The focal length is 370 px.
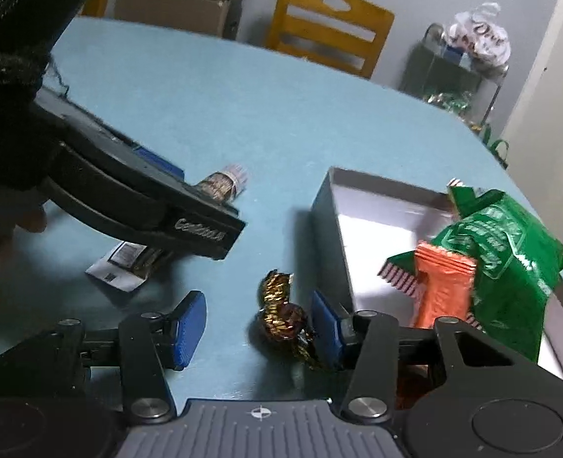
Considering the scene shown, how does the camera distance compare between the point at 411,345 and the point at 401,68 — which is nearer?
the point at 411,345

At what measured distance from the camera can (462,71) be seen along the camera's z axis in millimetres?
1235

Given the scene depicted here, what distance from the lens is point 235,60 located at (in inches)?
19.39

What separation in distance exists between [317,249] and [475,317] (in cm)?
10.3

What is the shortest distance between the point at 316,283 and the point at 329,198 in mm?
51

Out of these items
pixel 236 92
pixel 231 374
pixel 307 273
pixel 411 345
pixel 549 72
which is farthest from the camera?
pixel 549 72

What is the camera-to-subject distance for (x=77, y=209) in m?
0.09

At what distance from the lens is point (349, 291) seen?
158 mm

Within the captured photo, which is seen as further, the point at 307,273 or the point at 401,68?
the point at 401,68

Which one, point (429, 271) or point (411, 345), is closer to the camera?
point (411, 345)

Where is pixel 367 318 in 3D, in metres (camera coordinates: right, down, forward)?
(0.023, 0.024, 0.095)

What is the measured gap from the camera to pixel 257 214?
238 millimetres

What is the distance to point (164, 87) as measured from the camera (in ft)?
1.17

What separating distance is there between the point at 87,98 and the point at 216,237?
0.27 m

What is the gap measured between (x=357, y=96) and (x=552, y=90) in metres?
1.57

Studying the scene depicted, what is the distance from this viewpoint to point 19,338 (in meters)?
0.13

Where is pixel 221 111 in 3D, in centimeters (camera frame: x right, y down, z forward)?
(-5.8, -11.5, 34.4)

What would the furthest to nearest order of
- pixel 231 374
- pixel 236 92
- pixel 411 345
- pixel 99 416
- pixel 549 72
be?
1. pixel 549 72
2. pixel 236 92
3. pixel 231 374
4. pixel 411 345
5. pixel 99 416

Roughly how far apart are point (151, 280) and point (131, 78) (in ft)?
0.92

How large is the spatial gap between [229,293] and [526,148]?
6.426 feet

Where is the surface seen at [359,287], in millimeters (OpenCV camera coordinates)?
(44, 33, 203)

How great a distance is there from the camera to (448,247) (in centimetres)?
17.3

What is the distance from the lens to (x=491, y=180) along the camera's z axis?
0.42 meters
